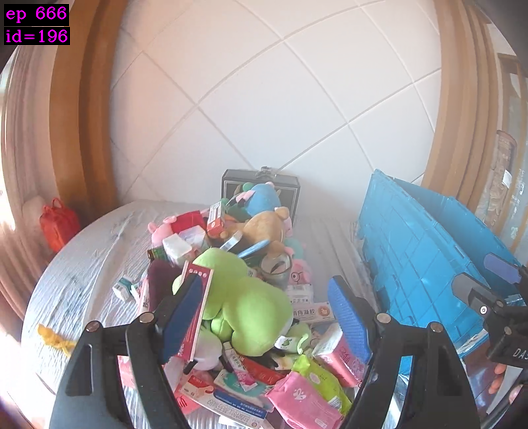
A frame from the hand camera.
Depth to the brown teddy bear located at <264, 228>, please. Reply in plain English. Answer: About 523 millimetres from the camera.
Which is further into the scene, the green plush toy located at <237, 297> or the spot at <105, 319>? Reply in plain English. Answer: Probably the spot at <105, 319>.
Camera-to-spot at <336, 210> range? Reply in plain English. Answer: 924 millimetres from the camera.
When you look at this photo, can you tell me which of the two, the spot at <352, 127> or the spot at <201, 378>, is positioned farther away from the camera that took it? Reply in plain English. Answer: The spot at <352, 127> is deeper.
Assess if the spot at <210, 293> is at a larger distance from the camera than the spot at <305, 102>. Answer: no
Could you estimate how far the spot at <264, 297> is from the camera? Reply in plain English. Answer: About 317 millimetres from the camera.
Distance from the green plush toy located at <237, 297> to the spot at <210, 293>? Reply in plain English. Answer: 44 millimetres
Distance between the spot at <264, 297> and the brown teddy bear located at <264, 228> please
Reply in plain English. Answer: Around 232 millimetres, point to point.
